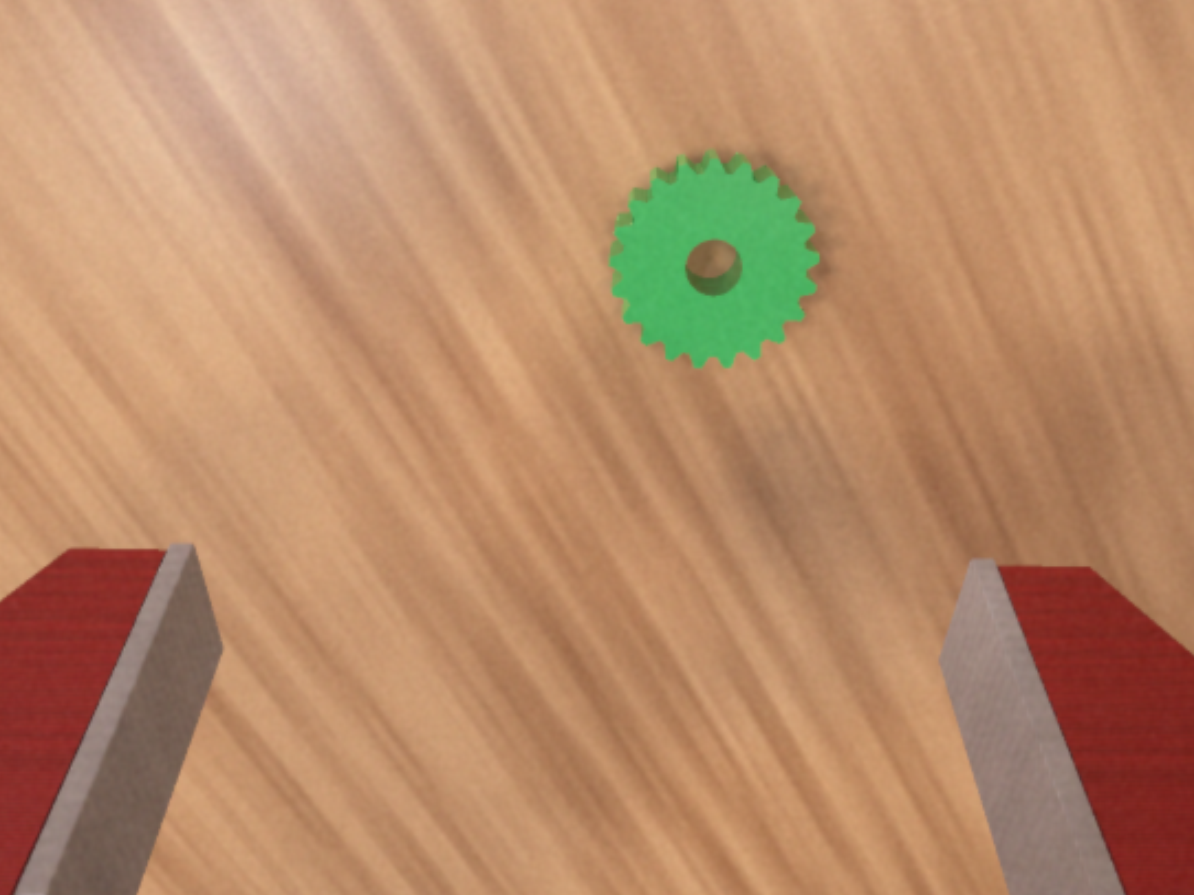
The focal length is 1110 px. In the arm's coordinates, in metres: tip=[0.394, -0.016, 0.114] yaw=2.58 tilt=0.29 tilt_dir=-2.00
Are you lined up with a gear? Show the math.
Gear: at (723, 298)
Spot straight below the gripper: (612, 347)
Error right in the image ~ 0.017 m
Error up in the image ~ 0.012 m
Image right, in the arm's axes = (cos(yaw), sin(yaw)) = (cos(2.58), sin(2.58)) = (-0.846, 0.533)
Image up, in the arm's axes = (-sin(yaw), cos(yaw)) = (-0.533, -0.846)
Move = error right * image right + error up * image up = 0.017 * (-0.846, 0.533) + 0.012 * (-0.533, -0.846) = (-0.021, -0.001) m
Target = tip + move = (0.394, -0.016) + (-0.021, -0.001) = (0.373, -0.017) m
Distance to move = sqrt((-0.021)**2 + (-0.001)**2) = 0.021 m
Lined up (within 0.02 m)? 0.021 >= 0.02, so no
